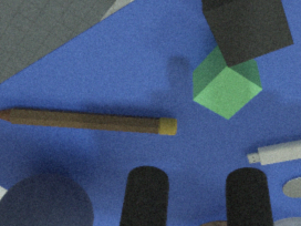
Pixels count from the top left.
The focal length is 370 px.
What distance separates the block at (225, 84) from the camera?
15.8 cm.
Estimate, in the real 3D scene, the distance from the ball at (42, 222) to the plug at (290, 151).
14.4 cm.
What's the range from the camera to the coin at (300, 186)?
23.6 cm.
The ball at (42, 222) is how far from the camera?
20.4 cm.
